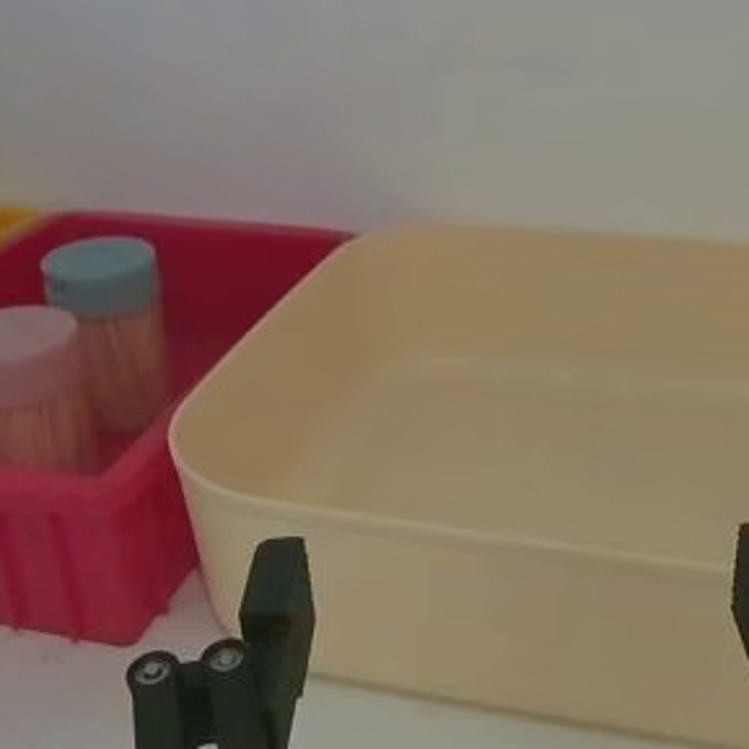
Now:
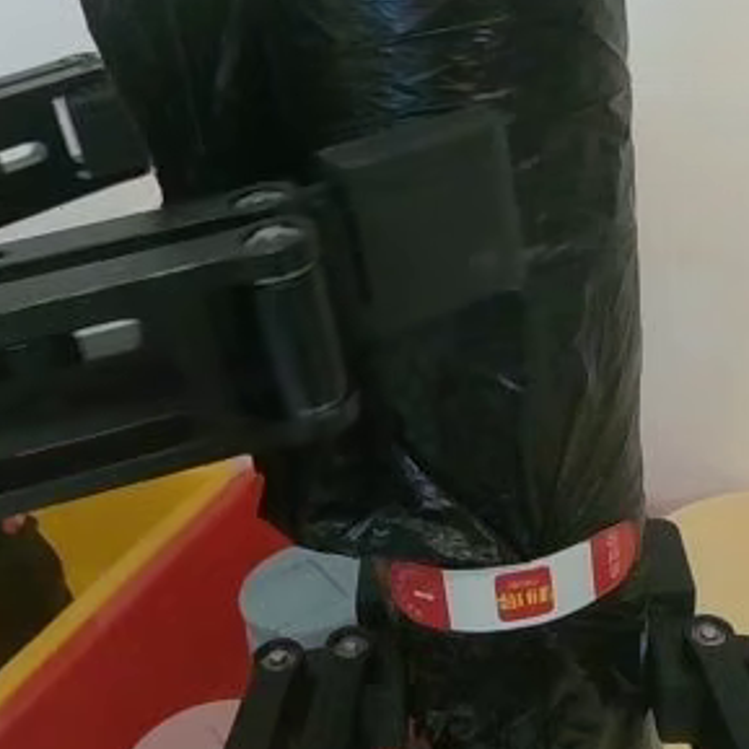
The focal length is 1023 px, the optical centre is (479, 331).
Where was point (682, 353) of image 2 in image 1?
[398, 112]
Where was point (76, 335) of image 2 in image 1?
moved
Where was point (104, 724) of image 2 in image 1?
out of view
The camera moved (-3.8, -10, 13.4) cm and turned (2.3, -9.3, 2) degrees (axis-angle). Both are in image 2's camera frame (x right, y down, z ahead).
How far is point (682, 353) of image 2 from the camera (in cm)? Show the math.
Same point in image 1: (398, 112)
Lens distortion: small
With the camera's turn undone = (398, 112) rotated by (-2.3, 9.3, -2) degrees = (558, 155)
Parallax in y = 155 - 353 = -198 px
Pixels from centre = 155 - 331 = -176 px
Depth = (focal length * move down - pixels from centre * move ahead) / parallax = (1023 * (-10) - (-176) * 13.4) / (-198) = (-10230 - (-2358.4)) / (-198) = -7871.6 / (-198) = 39.8 cm
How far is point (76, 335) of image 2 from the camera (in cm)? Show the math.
Same point in image 1: it moved, so can't triangulate
Depth ≈ 9.6 cm
